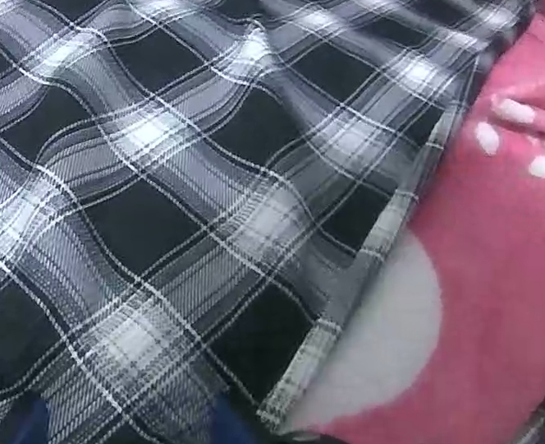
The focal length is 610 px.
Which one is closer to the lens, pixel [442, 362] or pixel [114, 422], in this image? Pixel [114, 422].
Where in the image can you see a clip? Not in this picture.
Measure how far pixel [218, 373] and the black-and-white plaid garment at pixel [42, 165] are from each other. 3.7 inches.
